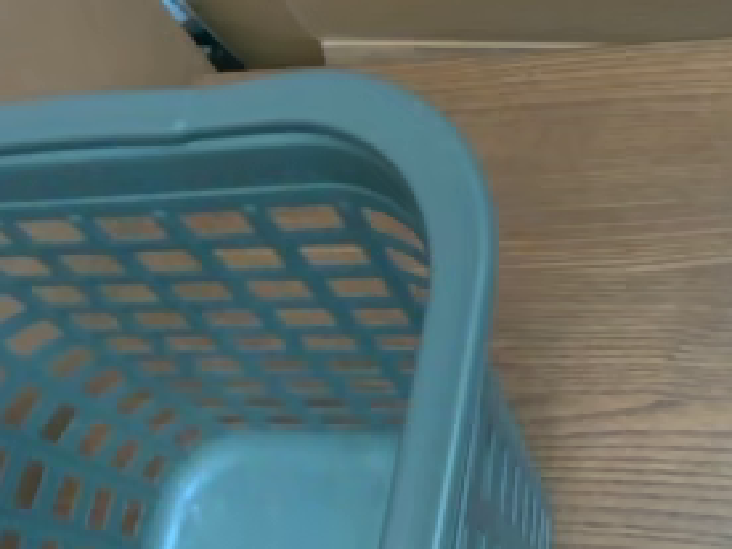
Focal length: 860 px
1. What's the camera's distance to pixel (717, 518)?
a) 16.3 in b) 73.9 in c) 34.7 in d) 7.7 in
a) 16.3 in
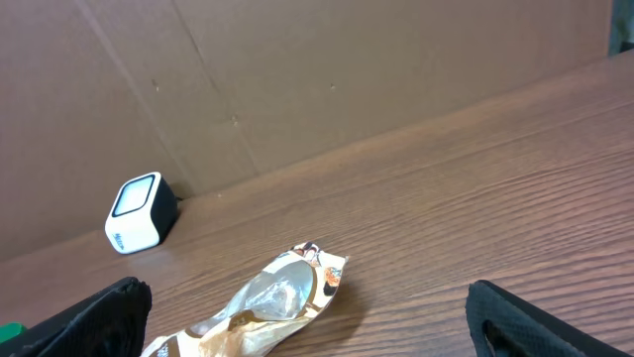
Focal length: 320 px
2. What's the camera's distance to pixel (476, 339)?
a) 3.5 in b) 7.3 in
a) 3.5 in
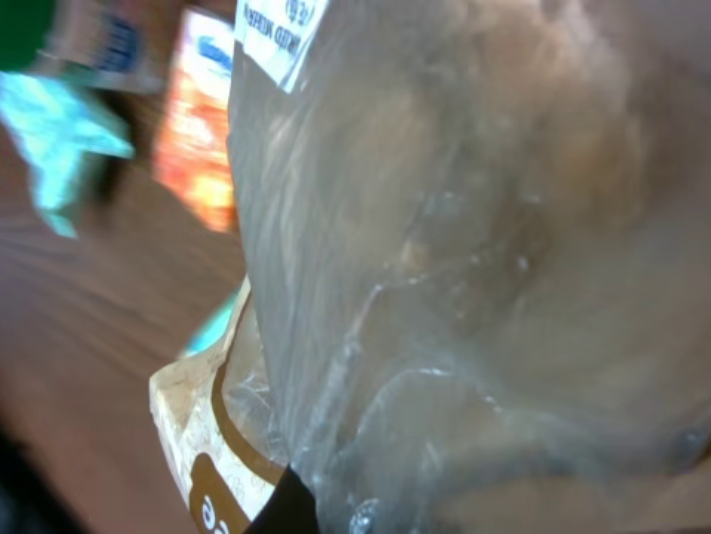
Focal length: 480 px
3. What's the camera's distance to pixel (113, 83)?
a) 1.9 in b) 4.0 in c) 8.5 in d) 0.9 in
c) 8.5 in
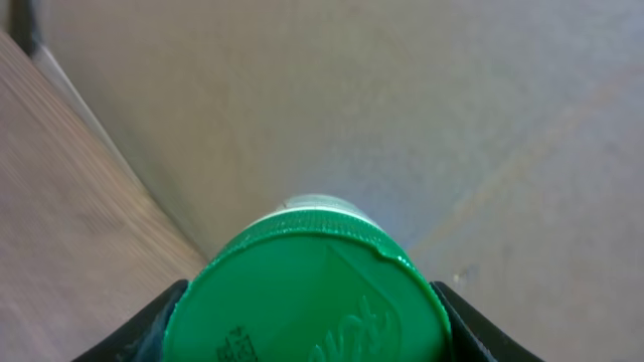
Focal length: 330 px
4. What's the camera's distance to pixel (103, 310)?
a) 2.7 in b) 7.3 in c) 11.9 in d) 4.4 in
c) 11.9 in
